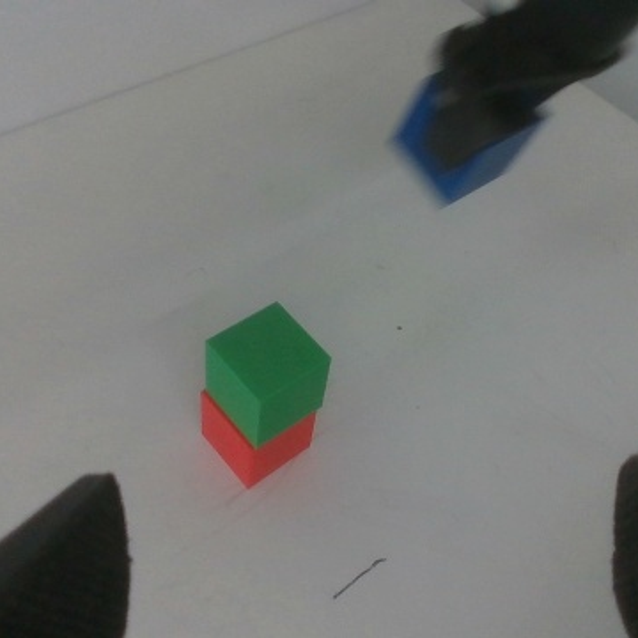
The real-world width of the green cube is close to 7 centimetres.
